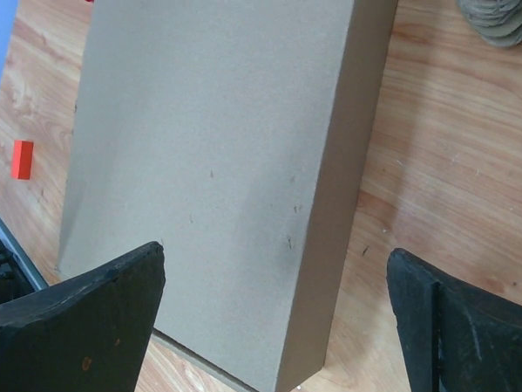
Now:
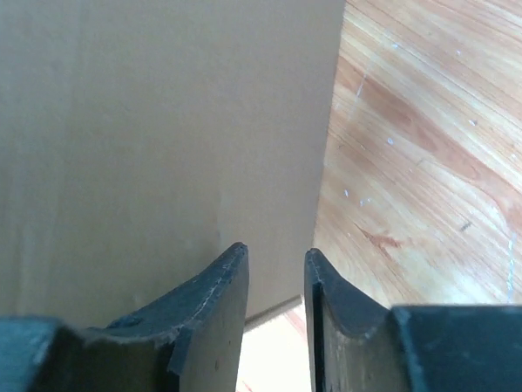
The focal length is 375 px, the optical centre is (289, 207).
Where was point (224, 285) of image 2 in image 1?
on the gripper
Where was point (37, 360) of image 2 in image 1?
on the gripper
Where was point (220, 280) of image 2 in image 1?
on the gripper
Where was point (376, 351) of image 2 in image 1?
on the gripper
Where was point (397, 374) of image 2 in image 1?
on the gripper
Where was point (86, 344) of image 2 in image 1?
on the gripper
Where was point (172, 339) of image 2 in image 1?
on the gripper
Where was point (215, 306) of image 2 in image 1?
on the gripper
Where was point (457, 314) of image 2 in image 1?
on the gripper
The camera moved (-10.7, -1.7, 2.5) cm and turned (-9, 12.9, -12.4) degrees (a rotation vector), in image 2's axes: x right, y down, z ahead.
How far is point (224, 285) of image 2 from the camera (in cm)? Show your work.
Match in image 1: it moves with the camera, so can't triangulate
Depth by eye ≈ 10.3 cm
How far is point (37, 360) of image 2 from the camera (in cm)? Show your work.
Match in image 1: it moves with the camera, so can't triangulate
Depth by eye ≈ 3.5 cm
